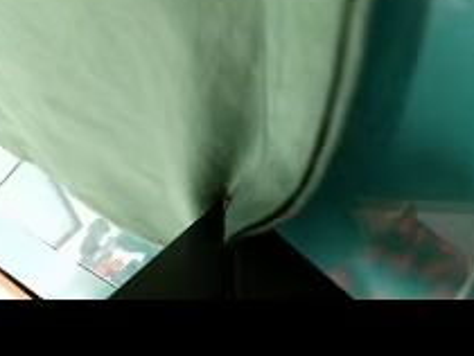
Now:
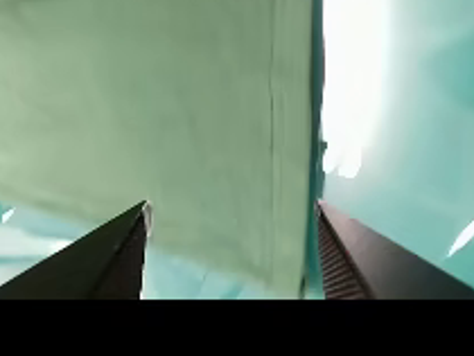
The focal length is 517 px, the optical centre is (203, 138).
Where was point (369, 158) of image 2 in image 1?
out of view
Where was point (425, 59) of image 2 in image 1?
out of view
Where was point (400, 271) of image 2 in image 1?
on the gripper
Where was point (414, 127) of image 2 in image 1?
out of view
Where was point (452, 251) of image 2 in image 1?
out of view
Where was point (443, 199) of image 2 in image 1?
out of view
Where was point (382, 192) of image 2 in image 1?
out of view
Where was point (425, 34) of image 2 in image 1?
out of view
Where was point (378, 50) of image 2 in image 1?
out of view
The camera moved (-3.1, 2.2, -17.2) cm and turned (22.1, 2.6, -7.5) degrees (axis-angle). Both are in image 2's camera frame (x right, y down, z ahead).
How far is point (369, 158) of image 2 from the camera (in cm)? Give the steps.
Same point in image 1: out of view, so can't triangulate
Estimated depth ≈ 25.9 cm
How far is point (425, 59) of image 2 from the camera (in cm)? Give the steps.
Same point in image 1: out of view, so can't triangulate
Estimated depth ≈ 22.7 cm
